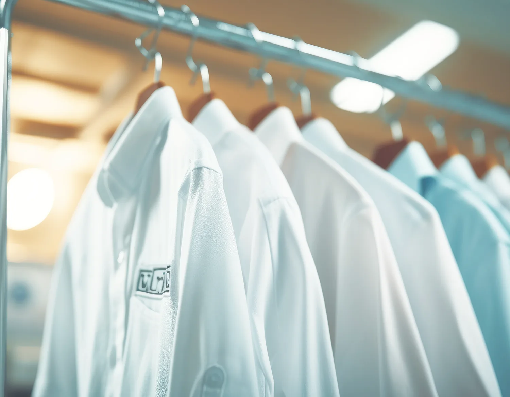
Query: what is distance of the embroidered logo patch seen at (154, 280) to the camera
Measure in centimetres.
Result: 86.5 centimetres
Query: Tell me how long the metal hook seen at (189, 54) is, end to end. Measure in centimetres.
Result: 12.6 centimetres
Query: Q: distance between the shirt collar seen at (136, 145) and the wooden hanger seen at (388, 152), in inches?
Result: 15.7 inches
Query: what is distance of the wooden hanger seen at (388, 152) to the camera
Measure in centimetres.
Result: 109.6 centimetres
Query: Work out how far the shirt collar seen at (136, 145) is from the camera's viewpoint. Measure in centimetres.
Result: 92.2 centimetres
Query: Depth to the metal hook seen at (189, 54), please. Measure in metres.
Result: 0.977 metres
